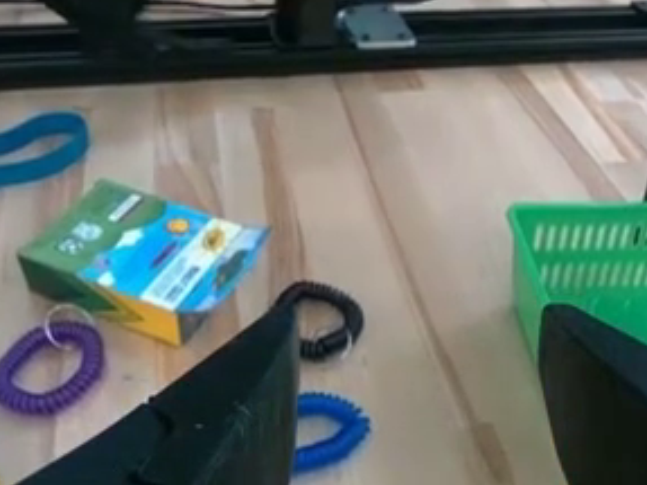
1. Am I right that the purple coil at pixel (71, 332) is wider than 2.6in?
No
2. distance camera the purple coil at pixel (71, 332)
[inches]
14.3
